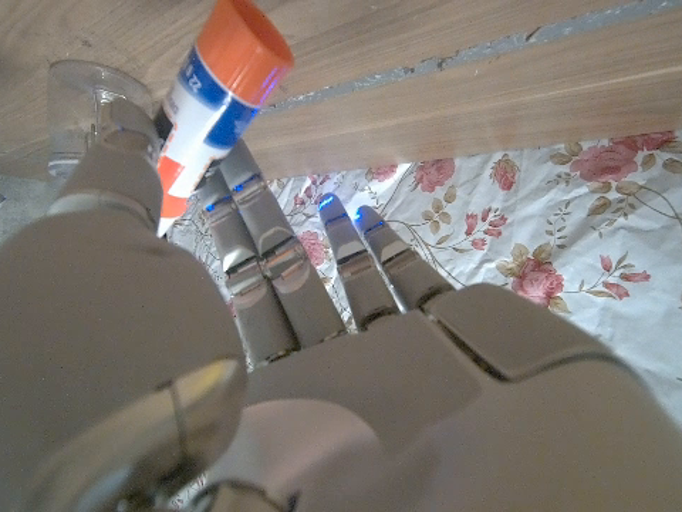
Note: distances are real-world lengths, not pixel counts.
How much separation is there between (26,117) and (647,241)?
729mm

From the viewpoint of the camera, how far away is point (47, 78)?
0.269 metres

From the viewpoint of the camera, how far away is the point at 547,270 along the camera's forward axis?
427 mm

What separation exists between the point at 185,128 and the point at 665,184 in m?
0.503

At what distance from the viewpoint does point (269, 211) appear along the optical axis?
12.5 centimetres

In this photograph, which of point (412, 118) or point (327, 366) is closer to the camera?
point (327, 366)

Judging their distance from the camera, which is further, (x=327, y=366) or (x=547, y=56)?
(x=547, y=56)

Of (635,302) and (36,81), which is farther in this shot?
(635,302)

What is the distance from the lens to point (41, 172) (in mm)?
621

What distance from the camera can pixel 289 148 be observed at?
463 millimetres

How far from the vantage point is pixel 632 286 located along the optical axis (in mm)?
385

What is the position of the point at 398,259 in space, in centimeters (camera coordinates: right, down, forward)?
(2.1, 0.1, 12.2)

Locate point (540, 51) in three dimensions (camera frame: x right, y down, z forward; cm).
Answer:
(14.5, -13.7, 24.6)

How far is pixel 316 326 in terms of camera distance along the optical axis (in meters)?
0.105

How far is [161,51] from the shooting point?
23.7 cm

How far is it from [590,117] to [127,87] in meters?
0.467

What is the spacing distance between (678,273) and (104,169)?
512 mm

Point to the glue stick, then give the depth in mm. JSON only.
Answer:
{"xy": [209, 103], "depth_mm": 101}
